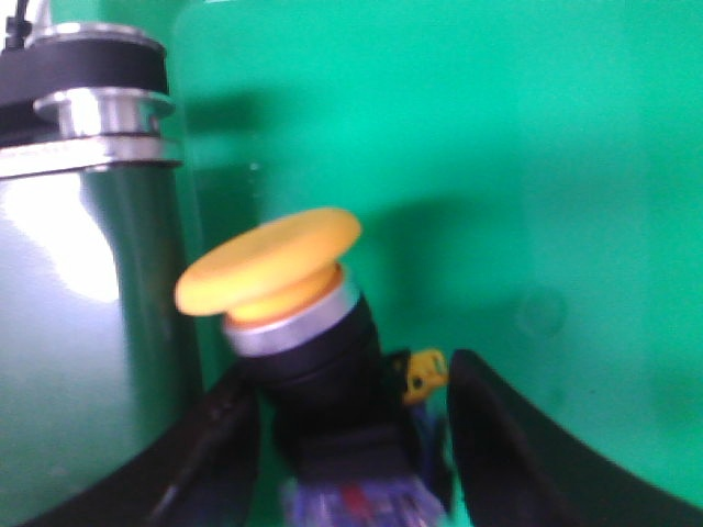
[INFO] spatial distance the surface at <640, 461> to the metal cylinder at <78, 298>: 18 cm
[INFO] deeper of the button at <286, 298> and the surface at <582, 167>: the surface at <582, 167>
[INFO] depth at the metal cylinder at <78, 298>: 11 cm
